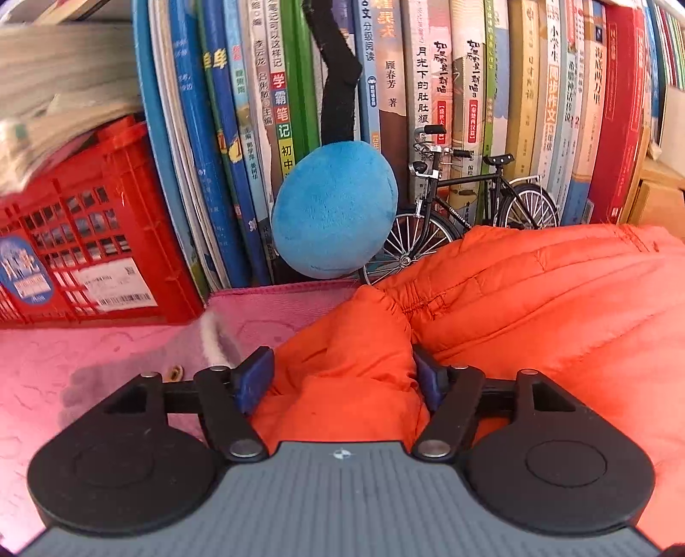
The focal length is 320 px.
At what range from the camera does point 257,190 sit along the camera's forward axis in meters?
0.178

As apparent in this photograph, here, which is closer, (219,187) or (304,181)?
(304,181)

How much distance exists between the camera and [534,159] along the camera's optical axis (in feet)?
0.704

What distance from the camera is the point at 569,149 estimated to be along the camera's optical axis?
203mm

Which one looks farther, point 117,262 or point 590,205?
point 590,205

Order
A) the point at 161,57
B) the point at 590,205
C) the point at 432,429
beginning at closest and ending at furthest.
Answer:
the point at 432,429 → the point at 161,57 → the point at 590,205

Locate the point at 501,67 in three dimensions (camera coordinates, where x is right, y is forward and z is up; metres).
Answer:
(0.122, 0.182, 0.160)

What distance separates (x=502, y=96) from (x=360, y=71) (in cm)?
13.3

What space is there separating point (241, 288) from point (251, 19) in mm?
175

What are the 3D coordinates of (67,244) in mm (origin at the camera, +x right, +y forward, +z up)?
(-194, 163, 23)

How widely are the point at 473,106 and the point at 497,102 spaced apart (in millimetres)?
39

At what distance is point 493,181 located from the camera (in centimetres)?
20.4

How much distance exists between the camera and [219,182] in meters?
0.176

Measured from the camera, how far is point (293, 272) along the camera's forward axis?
21.0 centimetres

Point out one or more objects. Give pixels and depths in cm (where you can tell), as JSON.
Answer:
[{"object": "blue plush ball", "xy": [334, 210], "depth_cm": 15.4}, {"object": "miniature bicycle", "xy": [463, 214]}, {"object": "greyish knit glove", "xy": [129, 364], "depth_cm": 16.1}, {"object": "orange puffer jacket", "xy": [535, 309]}, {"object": "red plastic crate", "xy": [86, 240], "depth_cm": 16.4}]

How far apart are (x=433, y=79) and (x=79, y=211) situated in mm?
243

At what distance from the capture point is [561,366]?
97 millimetres

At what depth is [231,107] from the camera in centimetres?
14.5
